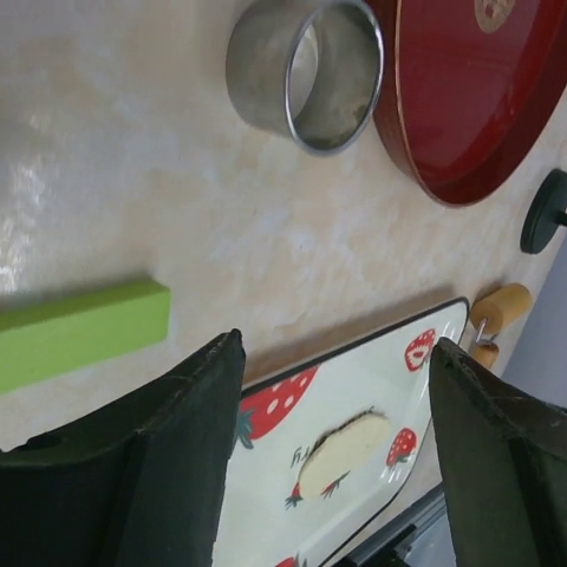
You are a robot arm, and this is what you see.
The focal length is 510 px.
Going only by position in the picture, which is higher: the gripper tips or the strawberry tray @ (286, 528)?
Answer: The gripper tips
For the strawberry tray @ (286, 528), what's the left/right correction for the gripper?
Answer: Left 37 mm
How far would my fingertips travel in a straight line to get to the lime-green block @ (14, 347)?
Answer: 106 mm
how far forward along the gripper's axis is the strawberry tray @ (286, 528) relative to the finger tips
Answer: 35 mm
